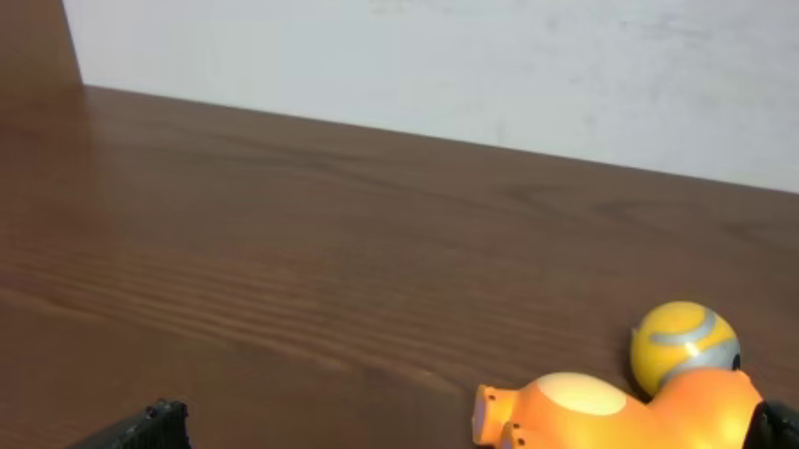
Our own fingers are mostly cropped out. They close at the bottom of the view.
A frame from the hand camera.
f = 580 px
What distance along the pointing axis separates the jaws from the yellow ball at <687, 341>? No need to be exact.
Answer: 17cm from the fingertips.
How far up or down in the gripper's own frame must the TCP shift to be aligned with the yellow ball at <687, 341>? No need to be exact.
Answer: Move 11cm down.
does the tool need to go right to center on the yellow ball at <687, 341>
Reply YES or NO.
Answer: YES
